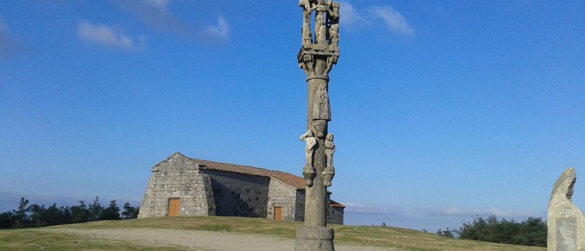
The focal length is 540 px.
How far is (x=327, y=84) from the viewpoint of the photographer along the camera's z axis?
42.7 feet

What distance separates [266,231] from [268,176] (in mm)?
16573

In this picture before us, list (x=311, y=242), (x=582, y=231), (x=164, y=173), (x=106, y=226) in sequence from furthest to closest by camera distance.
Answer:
(x=164, y=173) → (x=106, y=226) → (x=582, y=231) → (x=311, y=242)

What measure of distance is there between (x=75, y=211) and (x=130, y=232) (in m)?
28.4

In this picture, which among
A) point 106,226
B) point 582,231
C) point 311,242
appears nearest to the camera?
point 311,242

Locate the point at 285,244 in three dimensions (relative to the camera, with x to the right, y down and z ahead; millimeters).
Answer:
(-233, 4189, 18891)

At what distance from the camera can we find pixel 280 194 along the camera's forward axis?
40.3 metres

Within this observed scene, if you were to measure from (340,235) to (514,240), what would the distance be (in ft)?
65.5

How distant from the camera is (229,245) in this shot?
1822 centimetres

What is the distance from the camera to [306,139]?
1270 centimetres

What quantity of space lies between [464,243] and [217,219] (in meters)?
13.0

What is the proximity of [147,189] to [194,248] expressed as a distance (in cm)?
2392

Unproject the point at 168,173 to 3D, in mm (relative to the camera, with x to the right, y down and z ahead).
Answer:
(-8930, 3450, 38781)

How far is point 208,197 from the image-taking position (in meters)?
35.9

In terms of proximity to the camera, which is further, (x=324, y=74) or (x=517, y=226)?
(x=517, y=226)

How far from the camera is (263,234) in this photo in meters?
23.7

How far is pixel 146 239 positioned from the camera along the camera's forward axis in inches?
791

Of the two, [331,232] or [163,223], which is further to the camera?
[163,223]

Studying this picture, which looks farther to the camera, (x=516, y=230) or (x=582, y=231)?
(x=516, y=230)

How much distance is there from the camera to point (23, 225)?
42.6 metres

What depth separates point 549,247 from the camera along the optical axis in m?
16.0

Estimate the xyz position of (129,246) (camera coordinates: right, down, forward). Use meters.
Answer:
(-5.34, 3.95, 17.55)

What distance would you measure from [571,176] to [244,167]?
97.3 feet
